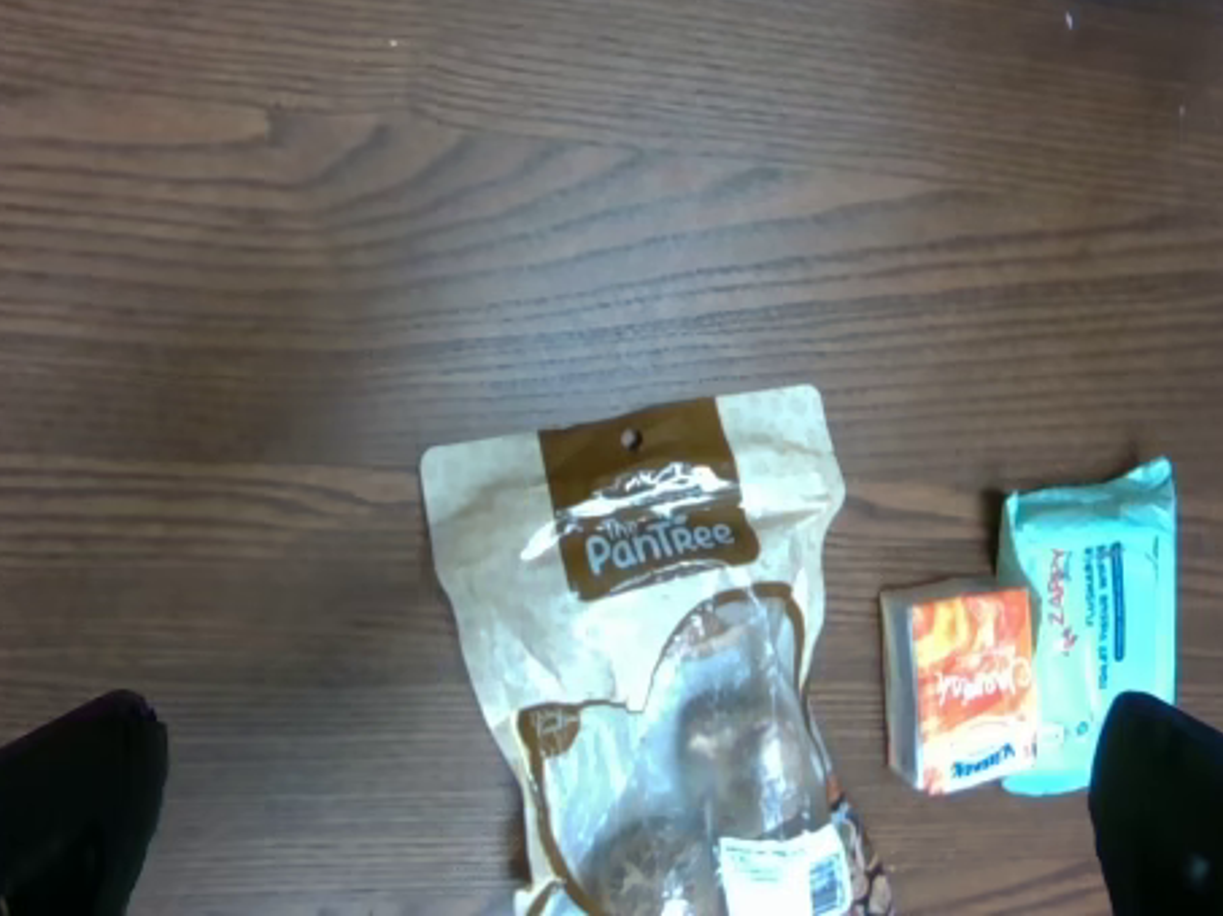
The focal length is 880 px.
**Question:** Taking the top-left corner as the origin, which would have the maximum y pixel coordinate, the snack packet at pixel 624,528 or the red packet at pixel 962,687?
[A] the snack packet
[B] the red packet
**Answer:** B

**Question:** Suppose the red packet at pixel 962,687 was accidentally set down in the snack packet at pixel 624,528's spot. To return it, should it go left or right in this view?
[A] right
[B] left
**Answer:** A

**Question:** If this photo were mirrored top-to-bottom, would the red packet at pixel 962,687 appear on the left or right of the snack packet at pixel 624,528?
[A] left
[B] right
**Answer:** B

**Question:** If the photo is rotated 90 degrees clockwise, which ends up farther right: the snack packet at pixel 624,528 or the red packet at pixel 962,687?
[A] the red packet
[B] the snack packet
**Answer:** B

